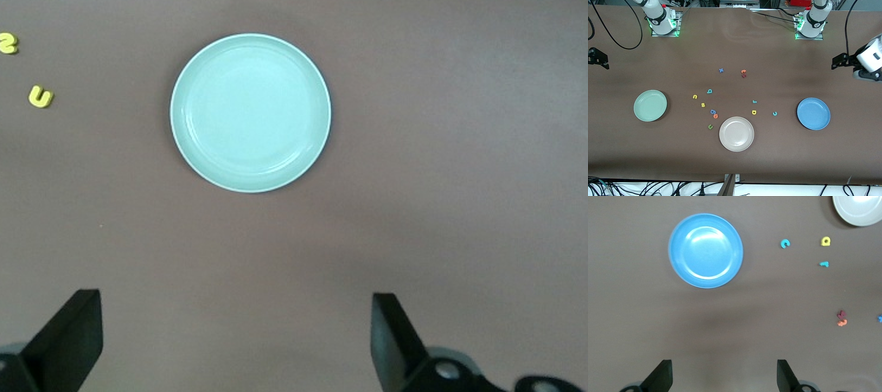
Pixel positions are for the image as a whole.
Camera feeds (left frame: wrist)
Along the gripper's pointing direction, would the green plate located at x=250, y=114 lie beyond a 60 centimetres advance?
No.
